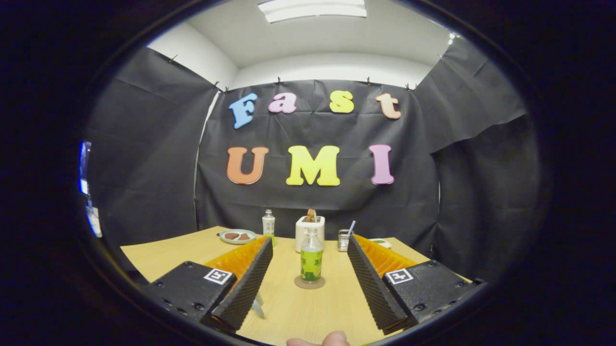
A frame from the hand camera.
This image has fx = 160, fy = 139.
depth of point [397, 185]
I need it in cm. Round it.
84 cm.
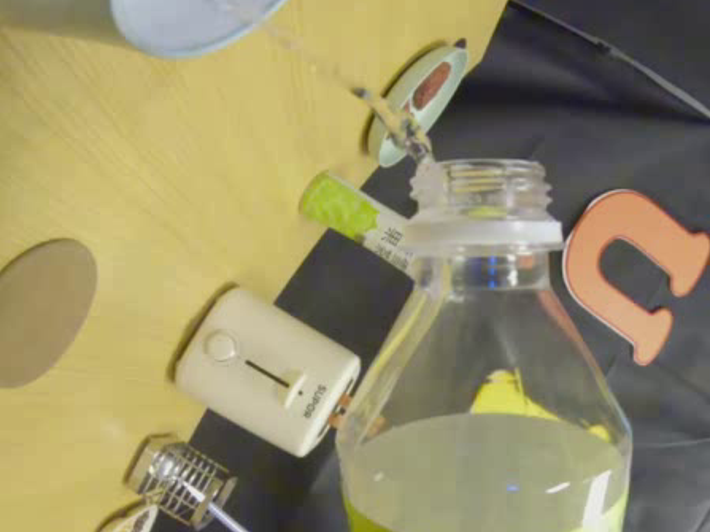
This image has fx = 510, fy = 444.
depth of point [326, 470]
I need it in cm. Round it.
69 cm.
